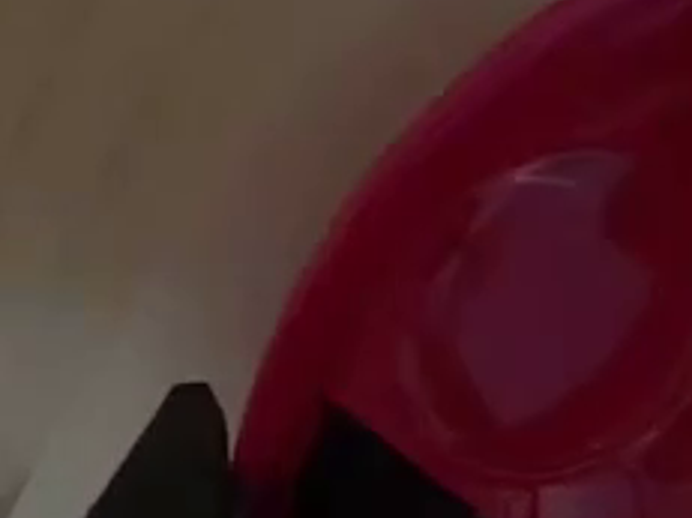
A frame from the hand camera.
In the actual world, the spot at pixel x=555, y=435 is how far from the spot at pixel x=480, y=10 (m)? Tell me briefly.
0.059 m

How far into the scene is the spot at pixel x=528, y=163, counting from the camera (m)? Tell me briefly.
Maybe 0.117 m.

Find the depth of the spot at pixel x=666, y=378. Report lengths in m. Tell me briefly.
That's 0.131 m.

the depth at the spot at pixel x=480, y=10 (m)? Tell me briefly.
0.140 m, roughly.

